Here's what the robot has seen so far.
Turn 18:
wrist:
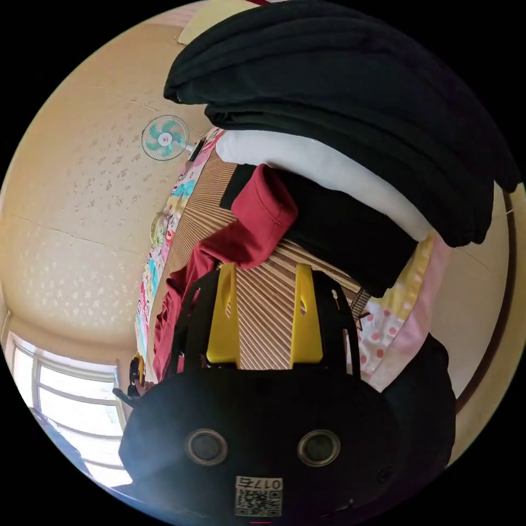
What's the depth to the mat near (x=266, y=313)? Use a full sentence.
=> The image puts the mat near (x=266, y=313) at a depth of 25.6 centimetres.
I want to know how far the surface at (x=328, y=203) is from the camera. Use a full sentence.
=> Along the camera's viewing axis, the surface at (x=328, y=203) is 18.8 centimetres out.
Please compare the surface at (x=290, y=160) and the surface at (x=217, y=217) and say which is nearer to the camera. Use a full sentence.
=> Comparing the surface at (x=290, y=160) and the surface at (x=217, y=217), the smaller distance from the camera belongs to the surface at (x=290, y=160).
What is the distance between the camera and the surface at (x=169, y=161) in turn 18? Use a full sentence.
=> The surface at (x=169, y=161) in turn 18 sits 119.1 centimetres from the camera.
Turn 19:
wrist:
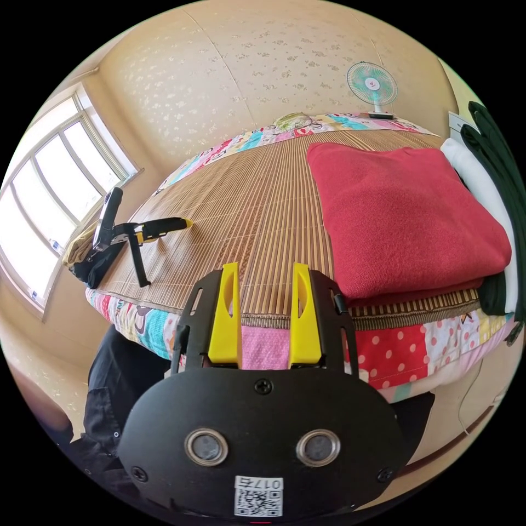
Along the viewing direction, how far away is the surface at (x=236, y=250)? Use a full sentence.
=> By my estimate, the surface at (x=236, y=250) is 28.2 centimetres from the camera.
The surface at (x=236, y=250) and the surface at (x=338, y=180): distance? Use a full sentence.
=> The segment joining the surface at (x=236, y=250) and the surface at (x=338, y=180) has a length of 20.4 centimetres.
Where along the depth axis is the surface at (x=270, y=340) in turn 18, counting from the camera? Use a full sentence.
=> Along the camera's viewing axis, the surface at (x=270, y=340) in turn 18 is 23.5 centimetres out.
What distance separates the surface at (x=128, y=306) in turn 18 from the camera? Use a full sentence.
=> The surface at (x=128, y=306) in turn 18 appears at a camera distance of 148.8 centimetres.
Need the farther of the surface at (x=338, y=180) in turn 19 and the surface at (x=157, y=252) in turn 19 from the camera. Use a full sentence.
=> Of the pair the surface at (x=338, y=180) in turn 19 and the surface at (x=157, y=252) in turn 19, the one farther out is the surface at (x=157, y=252) in turn 19.
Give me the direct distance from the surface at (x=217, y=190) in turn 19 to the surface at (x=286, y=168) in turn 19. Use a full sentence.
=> The segment joining the surface at (x=217, y=190) in turn 19 and the surface at (x=286, y=168) in turn 19 has a length of 26.2 centimetres.
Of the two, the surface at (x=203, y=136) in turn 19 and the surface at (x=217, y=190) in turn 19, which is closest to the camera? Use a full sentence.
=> Of the surface at (x=217, y=190) in turn 19 and the surface at (x=203, y=136) in turn 19, the one nearer the lens is the surface at (x=217, y=190) in turn 19.
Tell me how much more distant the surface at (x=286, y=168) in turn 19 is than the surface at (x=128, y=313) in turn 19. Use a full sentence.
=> The extra depth of the surface at (x=286, y=168) in turn 19 over the surface at (x=128, y=313) in turn 19 is 13.3 centimetres.
